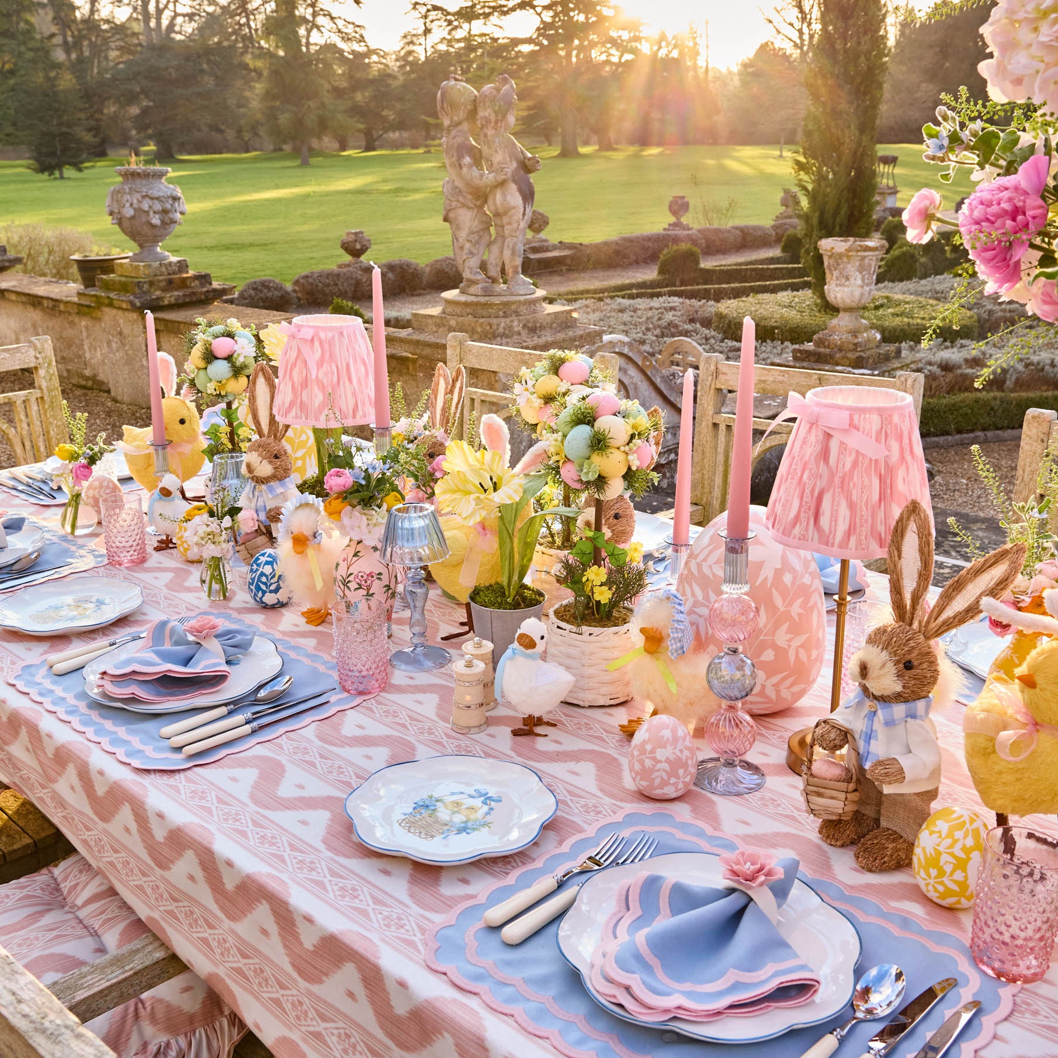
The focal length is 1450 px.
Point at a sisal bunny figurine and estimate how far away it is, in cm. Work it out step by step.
Position in the image: (902, 694)
Endpoints: (861, 866), (925, 510)
Size in pixels = sqrt((925 - 861)**2 + (866 - 510)**2) = 362 px
Real size ~ 34.4 cm
Depth = focal length * real size / size in pixels = 1450 * 34.4 / 362 = 137.8 cm
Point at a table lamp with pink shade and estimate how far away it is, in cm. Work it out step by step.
Position in the image: (846, 490)
Endpoints: (799, 769), (862, 388)
Size in pixels = sqrt((862 - 799)**2 + (769 - 388)**2) = 386 px
Real size ~ 38.3 cm
Depth = focal length * real size / size in pixels = 1450 * 38.3 / 386 = 143.9 cm
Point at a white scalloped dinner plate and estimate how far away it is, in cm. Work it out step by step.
Position in the image: (794, 926)
Endpoints: (565, 915), (855, 977)
Size in pixels = sqrt((855 - 565)**2 + (977 - 915)**2) = 297 px
Real size ~ 26.2 cm
Depth = focal length * real size / size in pixels = 1450 * 26.2 / 297 = 127.9 cm
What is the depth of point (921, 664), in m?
1.364
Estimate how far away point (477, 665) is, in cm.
160.9
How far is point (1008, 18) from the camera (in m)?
1.203
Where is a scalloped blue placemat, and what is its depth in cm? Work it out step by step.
Position in the image: (145, 726)
Endpoints: (18, 688), (361, 697)
Size in pixels = sqrt((361 - 18)**2 + (697 - 688)**2) = 343 px
Real size ~ 39.5 cm
Depth = focal length * real size / size in pixels = 1450 * 39.5 / 343 = 167.0 cm
